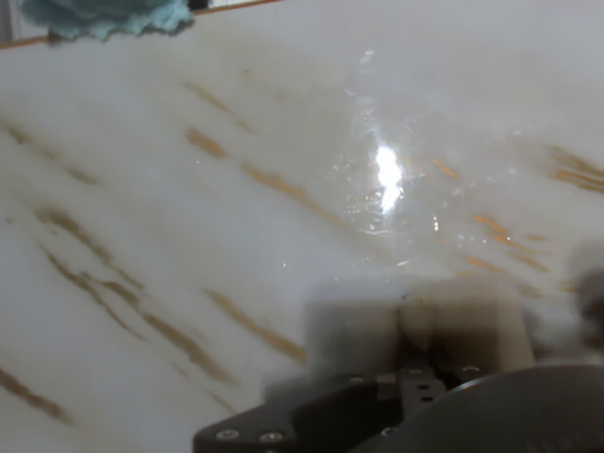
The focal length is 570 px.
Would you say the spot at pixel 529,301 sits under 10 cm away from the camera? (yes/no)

No

